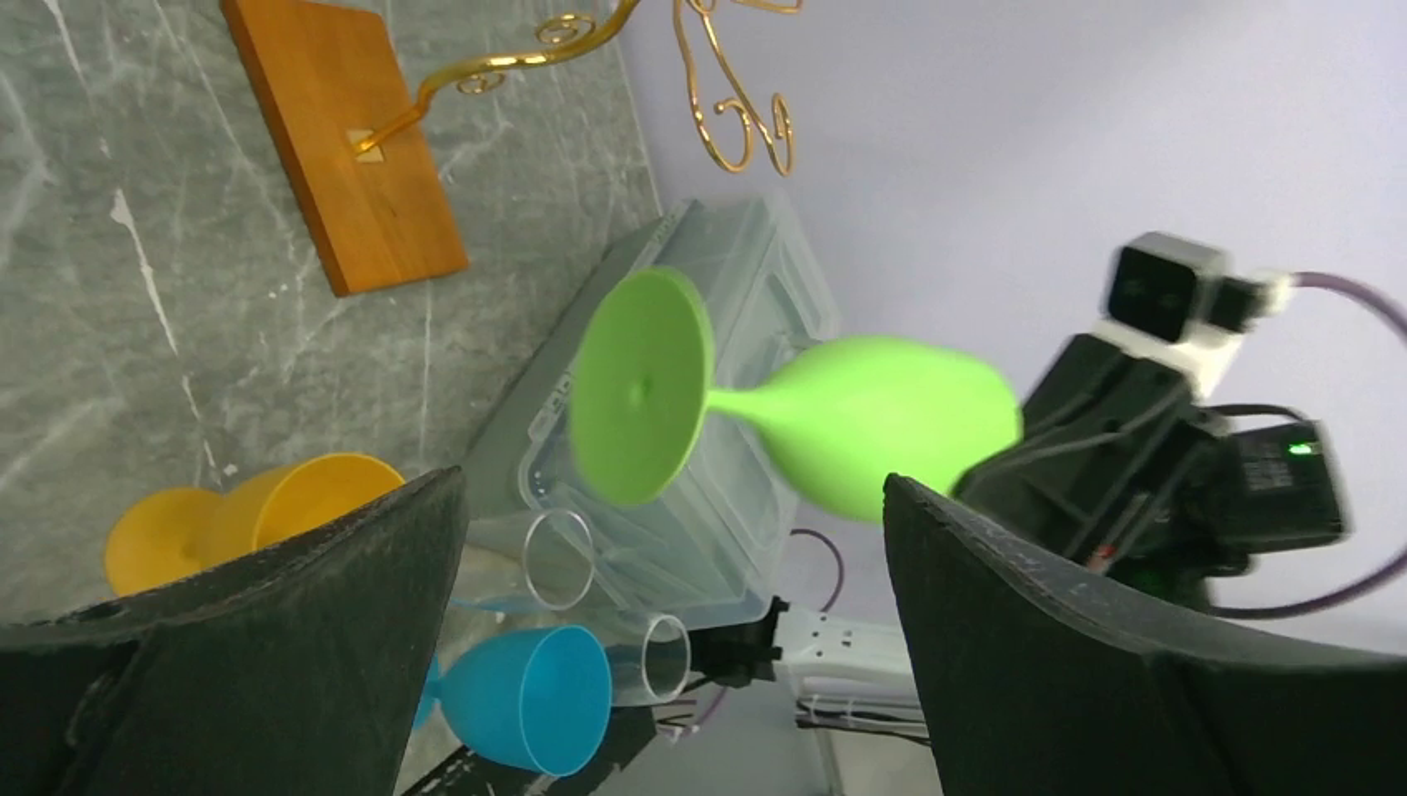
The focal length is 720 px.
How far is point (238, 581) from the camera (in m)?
0.09
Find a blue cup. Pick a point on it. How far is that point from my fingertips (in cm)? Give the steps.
Where the fingertips would meet: pixel (672, 486), depth ≈ 14.9 cm
Blue cup: pixel (550, 708), depth ≈ 46.6 cm
Forward = object depth - fingertip depth = 46.6 - 14.9 = 31.7 cm
Right of the fingertips ≈ -9.3 cm
Down from the fingertips ≈ 18.3 cm
Straight-line distance = √(forward² + right² + down²) = √(31.7² + (-9.3)² + 18.3²) = 37.8 cm
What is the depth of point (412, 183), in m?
0.57
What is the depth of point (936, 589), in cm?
11.5
